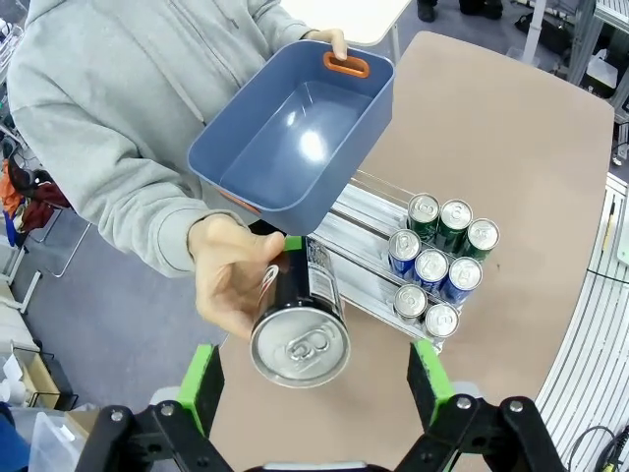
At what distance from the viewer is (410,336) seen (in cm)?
62.3

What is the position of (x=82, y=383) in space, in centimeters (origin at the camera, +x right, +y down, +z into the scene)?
(-146.0, 90.1, 173.4)

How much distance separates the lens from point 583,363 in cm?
61.8

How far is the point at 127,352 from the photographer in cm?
173.4

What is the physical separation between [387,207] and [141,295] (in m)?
1.656

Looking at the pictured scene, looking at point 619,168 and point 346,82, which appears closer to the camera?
point 346,82

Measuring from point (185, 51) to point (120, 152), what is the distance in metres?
0.185

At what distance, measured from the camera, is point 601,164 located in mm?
622

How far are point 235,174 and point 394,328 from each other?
39.4 cm

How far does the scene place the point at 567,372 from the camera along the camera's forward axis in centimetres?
62.4

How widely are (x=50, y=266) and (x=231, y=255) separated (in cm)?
266.5

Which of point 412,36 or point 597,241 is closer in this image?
point 597,241

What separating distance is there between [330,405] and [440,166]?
1.752 ft

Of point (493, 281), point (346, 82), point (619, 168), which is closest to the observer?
point (346, 82)

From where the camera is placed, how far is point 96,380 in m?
1.720

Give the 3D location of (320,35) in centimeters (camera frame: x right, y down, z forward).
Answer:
(0.7, -32.7, 50.9)

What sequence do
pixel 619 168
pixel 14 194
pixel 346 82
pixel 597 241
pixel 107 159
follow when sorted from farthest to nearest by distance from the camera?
pixel 14 194
pixel 619 168
pixel 597 241
pixel 346 82
pixel 107 159

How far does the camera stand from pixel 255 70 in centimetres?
57.0

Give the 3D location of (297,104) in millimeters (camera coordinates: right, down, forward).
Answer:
(-32, -223, 562)

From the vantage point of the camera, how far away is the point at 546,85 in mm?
717

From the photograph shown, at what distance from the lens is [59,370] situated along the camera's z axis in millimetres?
1768

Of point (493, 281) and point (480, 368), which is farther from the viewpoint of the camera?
point (493, 281)

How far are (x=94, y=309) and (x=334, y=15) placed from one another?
2.065 m
